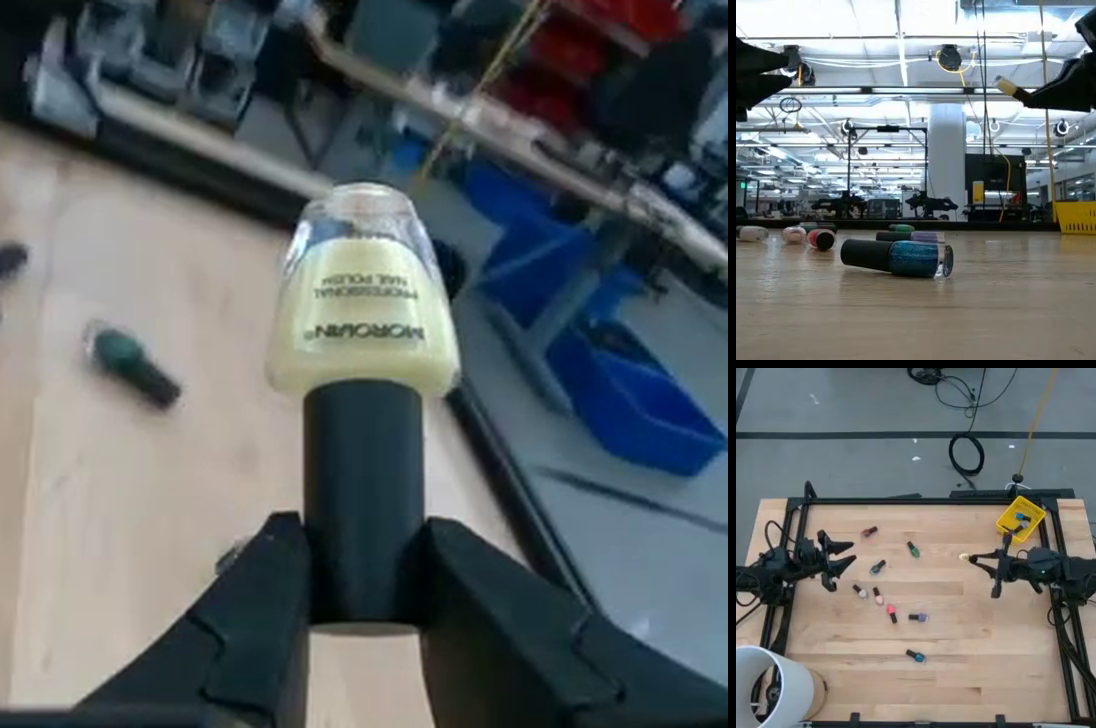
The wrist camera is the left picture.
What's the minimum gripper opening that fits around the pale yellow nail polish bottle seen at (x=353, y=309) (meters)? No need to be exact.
~0.02 meters
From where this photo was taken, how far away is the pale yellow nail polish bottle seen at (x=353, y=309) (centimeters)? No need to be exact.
~11 centimeters
